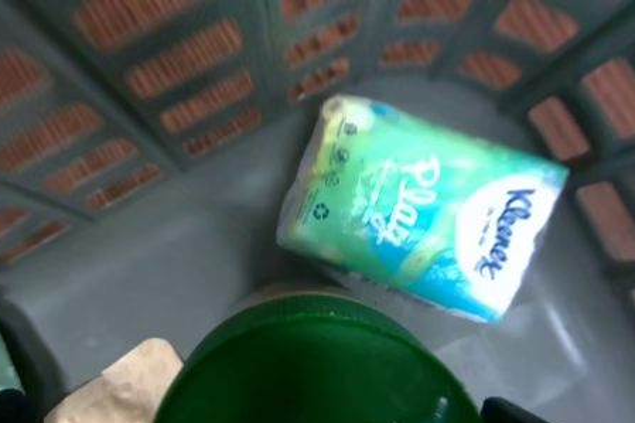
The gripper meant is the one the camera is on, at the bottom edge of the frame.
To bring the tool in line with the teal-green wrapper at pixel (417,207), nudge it right.
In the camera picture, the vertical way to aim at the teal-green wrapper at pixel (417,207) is up.
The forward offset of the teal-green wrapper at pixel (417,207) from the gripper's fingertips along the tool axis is 0.057 m.
